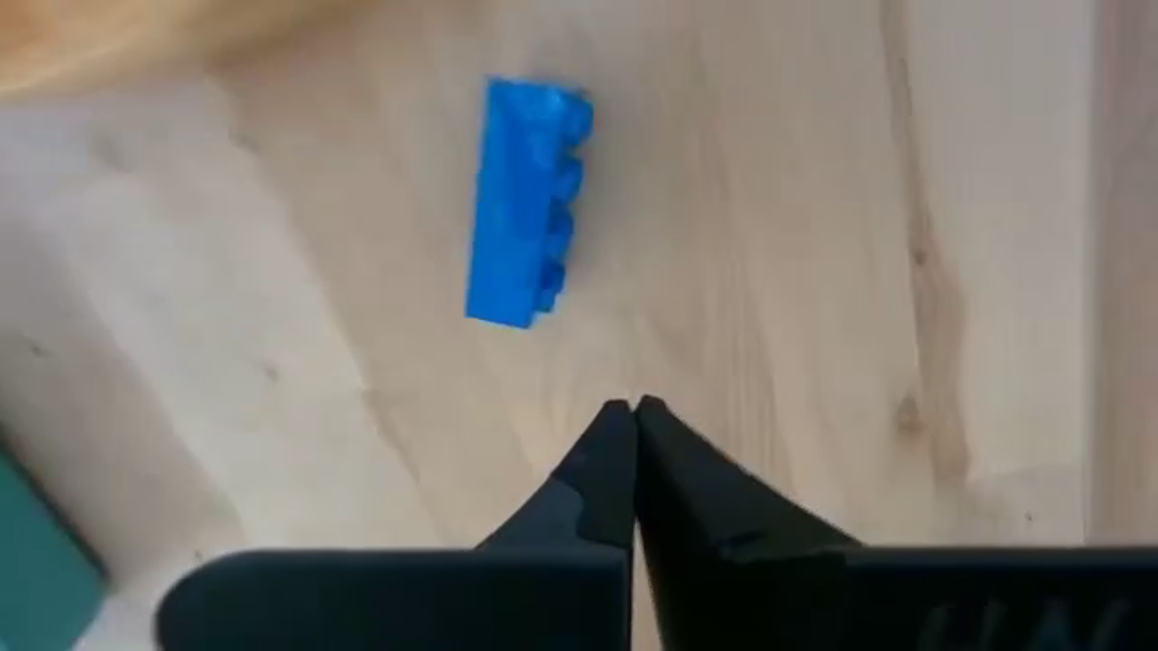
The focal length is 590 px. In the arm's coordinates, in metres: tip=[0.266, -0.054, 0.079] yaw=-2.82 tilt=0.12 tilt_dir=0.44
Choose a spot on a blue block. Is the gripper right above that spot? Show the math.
Blue block: pixel (540, 114)
Going straight down, the gripper lands at: (648, 286)
Error right in the image ≈ -0.031 m
Error up in the image ≈ 0.056 m
Image right, in the arm's axes = (cos(yaw), sin(yaw)) = (cos(-2.82), sin(-2.82)) = (-0.949, -0.316)
Image up, in the arm's axes = (-sin(yaw), cos(yaw)) = (0.316, -0.949)
Move = error right * image right + error up * image up = -0.031 * (-0.949, -0.316) + 0.056 * (0.316, -0.949) = (0.047, -0.043) m
Target = tip + move = (0.266, -0.054) + (0.047, -0.043) = (0.313, -0.097) m
Length of the move = sqrt(0.047^2 + (-0.043)^2) = 0.064 m
Lined up (within 0.02 m)? 0.064 >= 0.02, so no
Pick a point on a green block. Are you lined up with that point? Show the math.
Green block: pixel (49, 577)
Going straight down, the gripper lands at: (648, 286)
Error right in the image ≈ -0.256 m
Error up in the image ≈ -0.132 m
Image right, in the arm's axes = (cos(yaw), sin(yaw)) = (cos(-2.82), sin(-2.82)) = (-0.949, -0.316)
Image up, in the arm's axes = (-sin(yaw), cos(yaw)) = (0.316, -0.949)
Move = error right * image right + error up * image up = -0.256 * (-0.949, -0.316) + (-0.132) * (0.316, -0.949) = (0.201, 0.206) m
Target = tip + move = (0.266, -0.054) + (0.201, 0.206) = (0.467, 0.152) m
Length of the move = sqrt(0.201^2 + 0.206^2) = 0.288 m
Lined up (within 0.02 m)? 0.288 >= 0.02, so no
